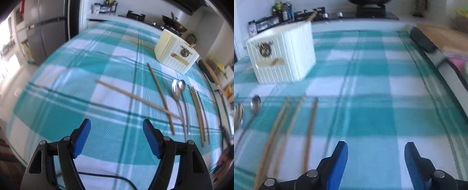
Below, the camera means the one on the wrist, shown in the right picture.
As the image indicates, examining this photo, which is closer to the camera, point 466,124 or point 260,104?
point 466,124

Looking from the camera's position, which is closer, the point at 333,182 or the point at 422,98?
the point at 333,182

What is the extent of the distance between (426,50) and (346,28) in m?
0.450

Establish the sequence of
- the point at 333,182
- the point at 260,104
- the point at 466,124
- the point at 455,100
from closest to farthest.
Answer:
the point at 333,182, the point at 466,124, the point at 455,100, the point at 260,104

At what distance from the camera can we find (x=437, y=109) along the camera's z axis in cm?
23.3

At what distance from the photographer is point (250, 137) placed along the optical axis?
8.65 inches

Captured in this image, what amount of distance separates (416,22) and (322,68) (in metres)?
0.583

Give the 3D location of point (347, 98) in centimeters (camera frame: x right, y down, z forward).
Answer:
(-0.7, 0.6, 28.4)

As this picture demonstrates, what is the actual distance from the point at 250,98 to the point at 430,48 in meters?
0.486

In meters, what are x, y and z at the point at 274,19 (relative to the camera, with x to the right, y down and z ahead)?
(-0.628, -0.591, 0.964)

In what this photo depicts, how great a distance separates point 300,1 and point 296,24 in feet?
3.396

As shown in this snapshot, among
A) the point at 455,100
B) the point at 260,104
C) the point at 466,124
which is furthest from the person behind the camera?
the point at 260,104

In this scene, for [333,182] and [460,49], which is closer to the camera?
[333,182]

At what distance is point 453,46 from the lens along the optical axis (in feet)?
0.960

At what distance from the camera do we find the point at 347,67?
0.391 meters

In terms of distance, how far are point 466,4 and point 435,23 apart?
0.248m

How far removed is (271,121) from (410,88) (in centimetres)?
27.9

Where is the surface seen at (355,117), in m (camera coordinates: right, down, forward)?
(0.006, 0.036, 0.242)

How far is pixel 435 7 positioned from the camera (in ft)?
2.420

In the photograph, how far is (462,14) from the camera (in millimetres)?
517

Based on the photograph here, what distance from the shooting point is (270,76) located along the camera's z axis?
347 millimetres

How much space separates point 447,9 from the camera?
0.612 meters

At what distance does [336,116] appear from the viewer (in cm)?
24.8
